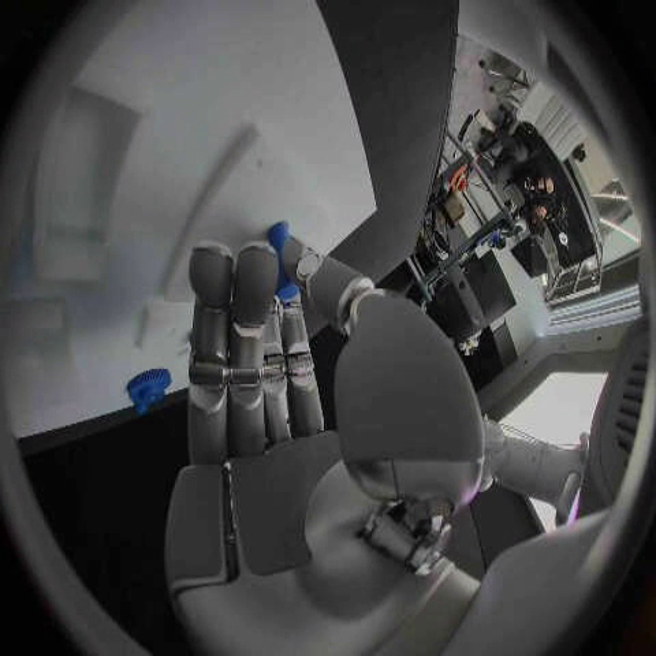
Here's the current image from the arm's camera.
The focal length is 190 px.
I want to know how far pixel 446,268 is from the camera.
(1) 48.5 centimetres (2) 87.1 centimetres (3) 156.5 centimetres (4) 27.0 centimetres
2
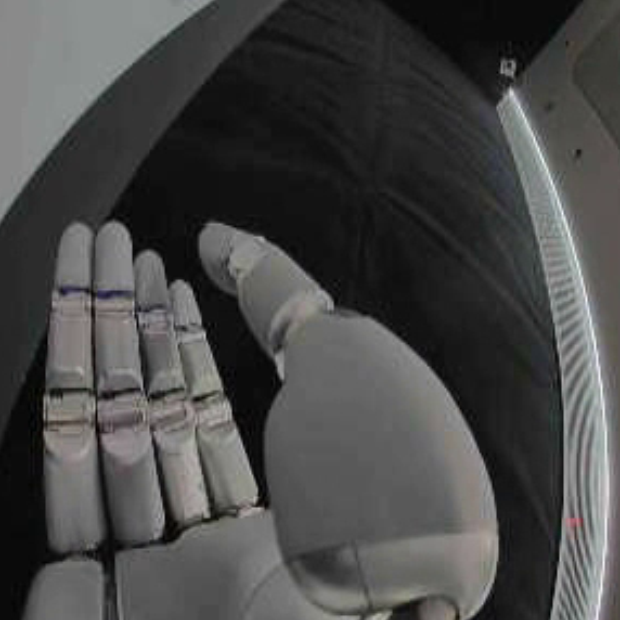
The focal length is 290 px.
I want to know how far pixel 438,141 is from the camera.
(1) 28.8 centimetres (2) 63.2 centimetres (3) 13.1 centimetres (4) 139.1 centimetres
4
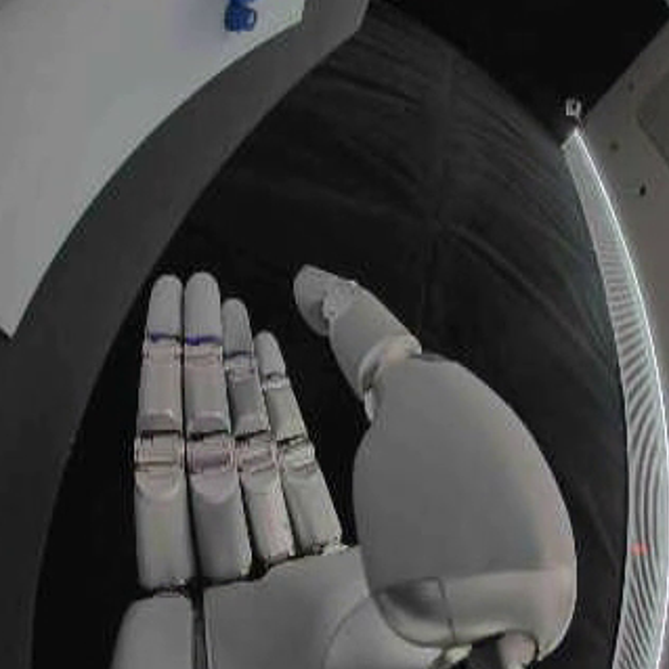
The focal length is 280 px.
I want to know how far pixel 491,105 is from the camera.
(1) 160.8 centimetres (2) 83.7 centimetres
1
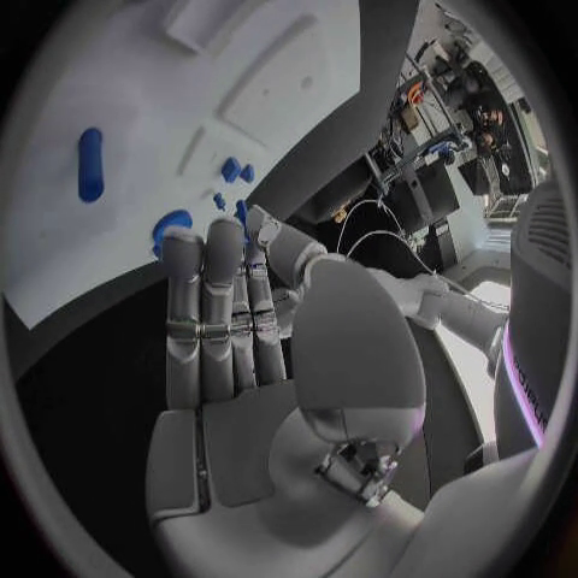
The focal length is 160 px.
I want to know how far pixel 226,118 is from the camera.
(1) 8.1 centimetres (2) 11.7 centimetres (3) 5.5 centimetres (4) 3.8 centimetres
2
